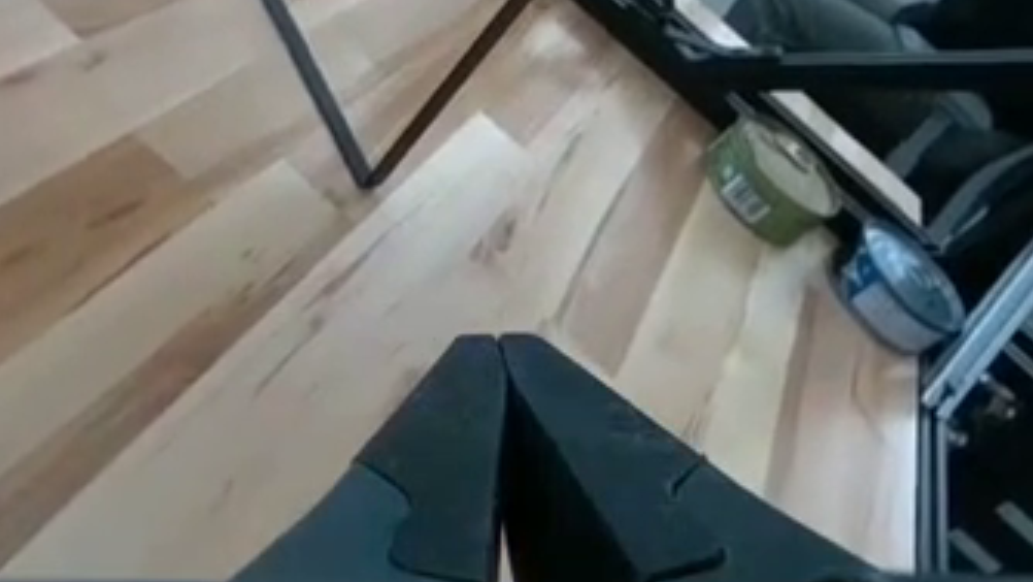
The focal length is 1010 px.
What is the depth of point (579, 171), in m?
0.56
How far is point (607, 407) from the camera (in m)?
0.09
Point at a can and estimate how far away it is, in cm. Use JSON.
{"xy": [768, 181], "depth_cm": 62.5}
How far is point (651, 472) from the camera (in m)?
0.07
